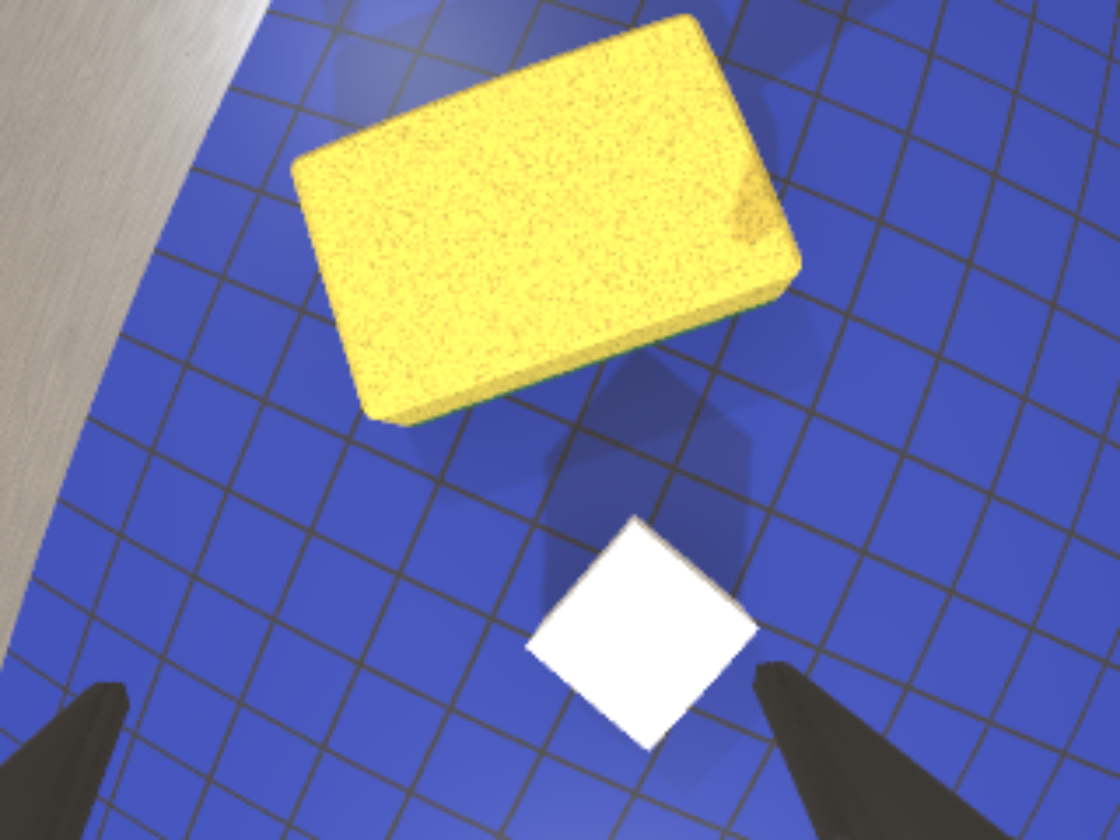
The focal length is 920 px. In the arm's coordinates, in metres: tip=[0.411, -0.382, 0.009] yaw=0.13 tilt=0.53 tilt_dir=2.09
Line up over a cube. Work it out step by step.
Cube: pixel (642, 635)
Where the gripper would land: (532, 593)
Error right in the image ≈ 0.026 m
Error up in the image ≈ -0.004 m
Image right, in the arm's axes = (cos(yaw), sin(yaw)) = (cos(0.13), sin(0.13)) = (0.992, 0.130)
Image up, in the arm's axes = (-sin(yaw), cos(yaw)) = (-0.130, 0.992)
Move = error right * image right + error up * image up = 0.026 * (0.992, 0.130) + (-0.004) * (-0.130, 0.992) = (0.026, -0.001) m
Target = tip + move = (0.411, -0.382) + (0.026, -0.001) = (0.437, -0.383) m
Distance to move = sqrt(0.026^2 + (-0.001)^2) = 0.026 m
Lined up already (within 0.02 m)? 0.026 >= 0.02, so no
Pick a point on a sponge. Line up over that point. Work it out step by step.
Sponge: pixel (544, 222)
Where the gripper would land: (532, 593)
Error right in the image ≈ 0.008 m
Error up in the image ≈ 0.080 m
Image right, in the arm's axes = (cos(yaw), sin(yaw)) = (cos(0.13), sin(0.13)) = (0.992, 0.130)
Image up, in the arm's axes = (-sin(yaw), cos(yaw)) = (-0.130, 0.992)
Move = error right * image right + error up * image up = 0.008 * (0.992, 0.130) + 0.080 * (-0.130, 0.992) = (-0.002, 0.080) m
Target = tip + move = (0.411, -0.382) + (-0.002, 0.080) = (0.409, -0.302) m
Distance to move = sqrt((-0.002)^2 + 0.080^2) = 0.080 m
Lined up already (within 0.02 m)? 0.080 >= 0.02, so no
